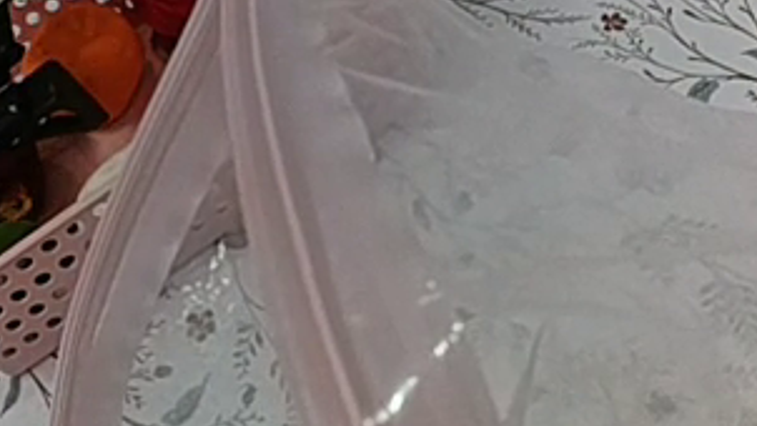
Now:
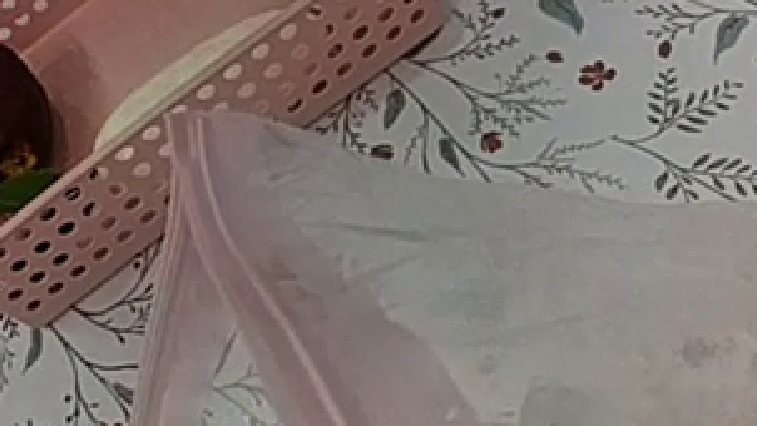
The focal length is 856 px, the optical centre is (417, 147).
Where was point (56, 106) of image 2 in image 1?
[45, 159]
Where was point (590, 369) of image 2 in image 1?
[551, 422]
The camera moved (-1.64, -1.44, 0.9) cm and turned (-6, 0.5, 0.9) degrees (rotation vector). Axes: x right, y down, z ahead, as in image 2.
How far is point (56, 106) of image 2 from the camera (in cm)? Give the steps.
In image 1: (45, 159)
Lens distortion: too large to triangulate
Depth by eye ≈ 47.7 cm
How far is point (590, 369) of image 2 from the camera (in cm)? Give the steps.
In image 1: (551, 422)
Lens distortion: too large to triangulate
Depth by eye ≈ 32.9 cm
